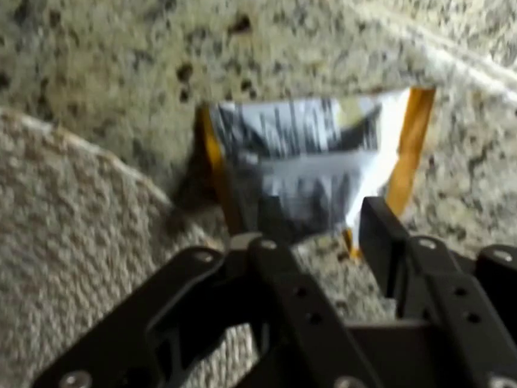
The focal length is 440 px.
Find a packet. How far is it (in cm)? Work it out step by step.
Location: (307, 154)
Endpoints: (213, 184), (415, 169)
Apparent span = √((415 − 213)² + (184 − 169)²) = 203 px
Actual span ≈ 10.5 cm
Depth = focal length × actual span / apparent span = 440 × 10.5 / 203 = 22.8 cm
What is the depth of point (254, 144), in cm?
21.3
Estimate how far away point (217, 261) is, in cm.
12.0
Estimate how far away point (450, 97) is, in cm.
21.5
